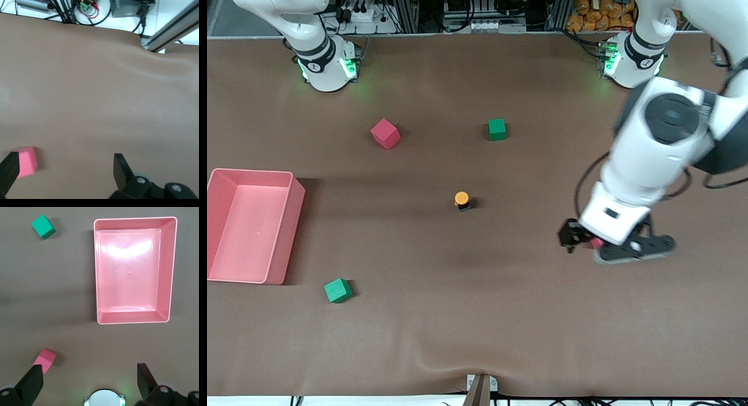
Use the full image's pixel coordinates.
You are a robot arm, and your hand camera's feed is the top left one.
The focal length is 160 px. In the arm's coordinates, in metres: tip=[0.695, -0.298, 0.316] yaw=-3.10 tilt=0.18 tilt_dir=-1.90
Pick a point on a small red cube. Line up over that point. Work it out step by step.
Small red cube: pixel (27, 162)
Going straight down, the gripper lands at: (66, 130)
Gap right in the image ~ -0.101 m
Gap up in the image ~ -0.073 m
Image right, in the arm's axes = (cos(yaw), sin(yaw)) = (cos(-3.10), sin(-3.10)) = (-0.999, -0.042)
Image up, in the arm's axes = (-sin(yaw), cos(yaw)) = (0.042, -0.999)
Move = gap right * image right + gap up * image up = -0.101 * (-0.999, -0.042) + (-0.073) * (0.042, -0.999) = (0.098, 0.077) m
Target = tip + move = (0.695, -0.298) + (0.098, 0.077) = (0.793, -0.221) m
Length of the move = sqrt(0.098**2 + 0.077**2) = 0.125 m
Lined up already (within 0.02 m)? 0.125 >= 0.02, so no
